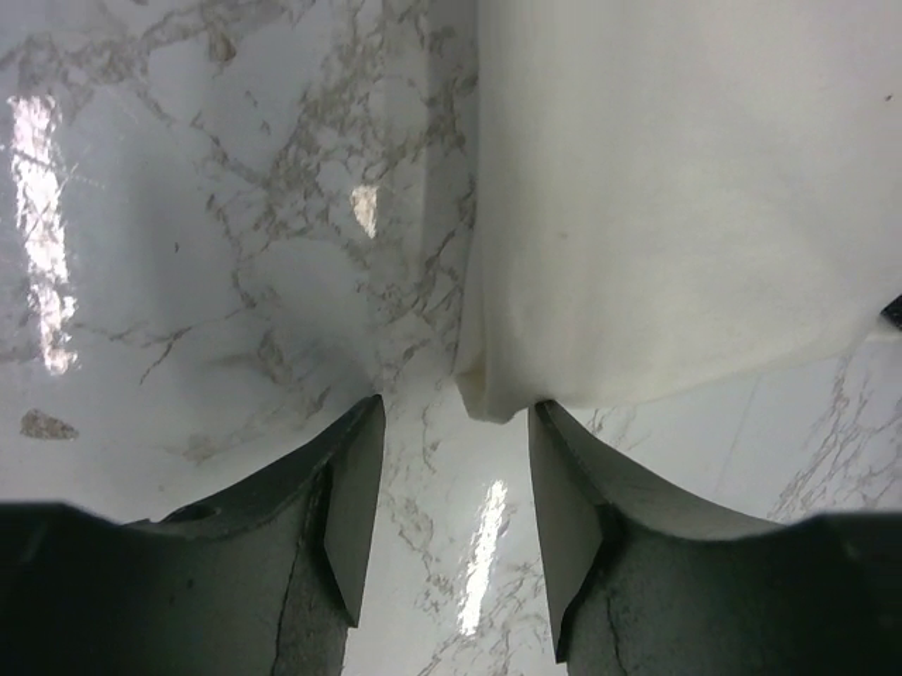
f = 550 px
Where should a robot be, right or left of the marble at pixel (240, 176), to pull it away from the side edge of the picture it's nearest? right
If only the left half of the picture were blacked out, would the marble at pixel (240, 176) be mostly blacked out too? yes
